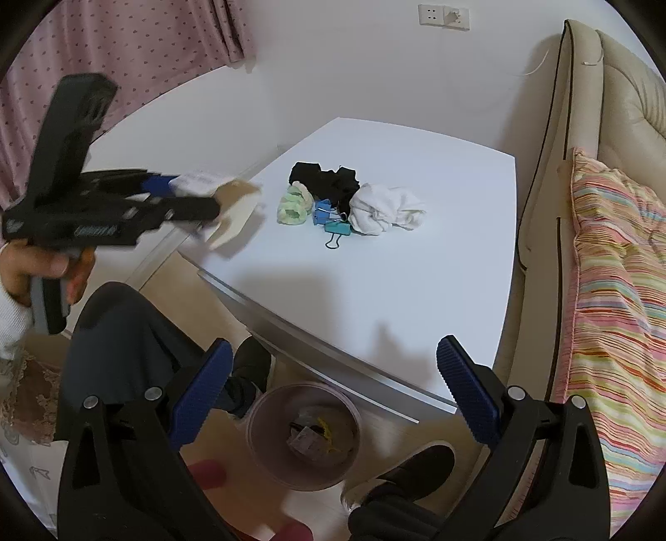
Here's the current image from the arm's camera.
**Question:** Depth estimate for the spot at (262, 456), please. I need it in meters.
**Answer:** 0.372 meters

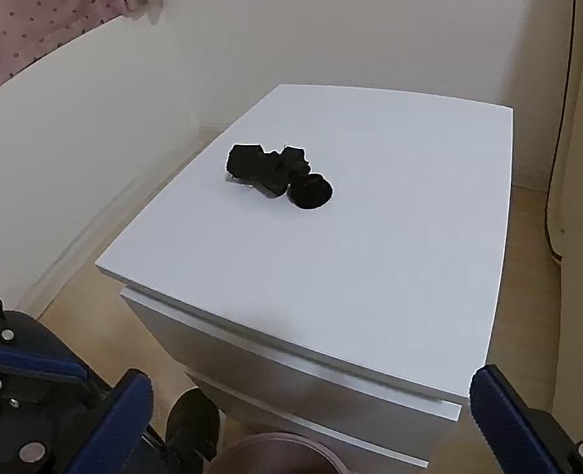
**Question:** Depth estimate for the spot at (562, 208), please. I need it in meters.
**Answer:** 0.744 meters

